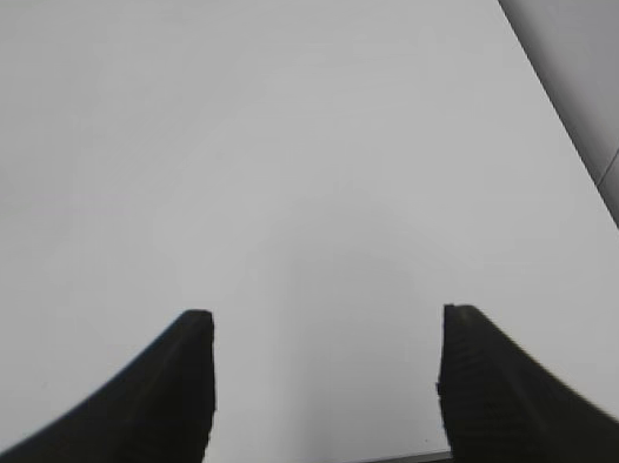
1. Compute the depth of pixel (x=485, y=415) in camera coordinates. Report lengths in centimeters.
9.2 cm
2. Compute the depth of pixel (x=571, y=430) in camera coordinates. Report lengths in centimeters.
7.3 cm
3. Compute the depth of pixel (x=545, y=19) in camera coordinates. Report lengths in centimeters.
53.5 cm
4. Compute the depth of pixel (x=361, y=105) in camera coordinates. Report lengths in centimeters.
50.5 cm
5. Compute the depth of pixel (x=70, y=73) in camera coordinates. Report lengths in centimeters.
53.6 cm
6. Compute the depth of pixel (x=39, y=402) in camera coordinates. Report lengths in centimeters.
35.1 cm
